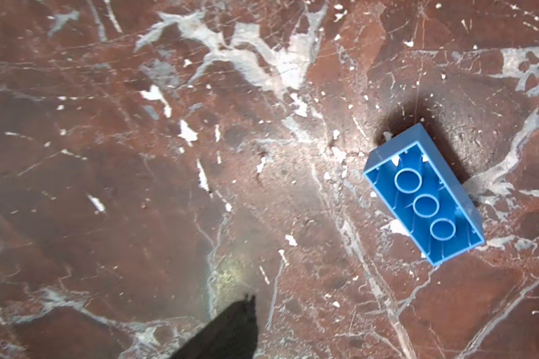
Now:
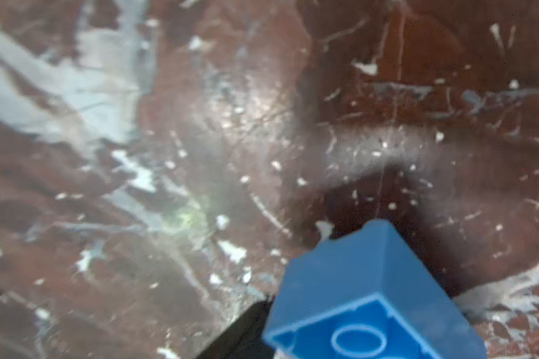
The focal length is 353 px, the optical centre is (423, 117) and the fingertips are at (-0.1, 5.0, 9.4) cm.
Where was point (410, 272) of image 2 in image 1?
[434, 152]
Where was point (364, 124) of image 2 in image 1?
[408, 72]
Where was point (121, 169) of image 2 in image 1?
[293, 104]
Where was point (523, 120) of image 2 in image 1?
[482, 65]
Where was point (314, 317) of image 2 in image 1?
[387, 158]
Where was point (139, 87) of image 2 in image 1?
[310, 59]
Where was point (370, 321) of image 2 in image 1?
[413, 164]
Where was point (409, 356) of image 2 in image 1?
[434, 193]
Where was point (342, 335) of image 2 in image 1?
[400, 175]
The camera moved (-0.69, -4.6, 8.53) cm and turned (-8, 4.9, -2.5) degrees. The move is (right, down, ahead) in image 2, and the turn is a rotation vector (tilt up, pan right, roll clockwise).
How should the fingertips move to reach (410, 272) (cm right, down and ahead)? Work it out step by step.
In image 1: (434, 152)
Lens distortion: small
Corrected for the turn = (434, 152) rotated by (8, -4.9, 2.5) degrees = (403, 102)
Shift in y = 102 - 272 = -170 px
Pixels from centre = 102 - 117 = -15 px
Depth = (focal length * move down - pixels from centre * move ahead) / shift = (353 * (-4.6) - (-15) * 8.53) / (-170) = (-1623.8 - (-127.95)) / (-170) = -1495.85 / (-170) = 8.8 cm
Right of the camera: about -0.3 cm
Down from the camera: about 3.6 cm
From the fingertips = (right, down, depth) - fingertips = (-0.3, 3.6, 8.8) - (-0.1, 5.0, 9.4) = (-0.2, -1.4, -0.6) cm
Between the fingers? maybe
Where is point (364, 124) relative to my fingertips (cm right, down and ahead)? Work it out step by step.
In image 1: (408, 72)
Lens distortion: small
Corrected for the turn = (408, 72) rotated by (8, -4.9, 2.5) degrees = (380, 19)
Shift in y = 19 - 124 = -105 px
Pixels from centre = 19 - 117 = -98 px
Depth = (focal length * move down - pixels from centre * move ahead) / shift = (353 * (-4.6) - (-98) * 8.53) / (-105) = (-1623.8 - (-835.94)) / (-105) = -787.86 / (-105) = 7.5 cm
Right of the camera = (x - centre x) * depth / focal length = (364 - 423) * 7.5 / 353 = -1.3 cm
Down from the camera = (y - centre y) * depth / focal length = (124 - 117) * 7.5 / 353 = 0.1 cm
From the fingertips = (right, down, depth) - fingertips = (-1.3, 0.1, 7.5) - (-0.1, 5.0, 9.4) = (-1.2, -4.9, -1.9) cm
Between the fingers? no
